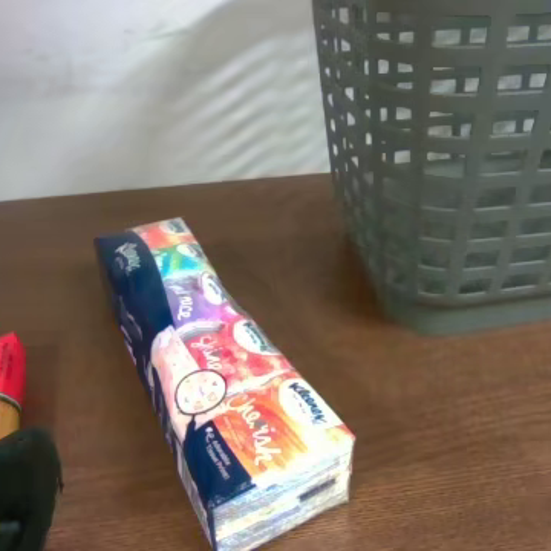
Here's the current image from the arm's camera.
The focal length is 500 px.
I need to move sideways to line up with the multicoloured tissue pack, and the move is 27mm to the left.
Moving straight along its axis, the tool tip reaches the level of the multicoloured tissue pack after 101mm.
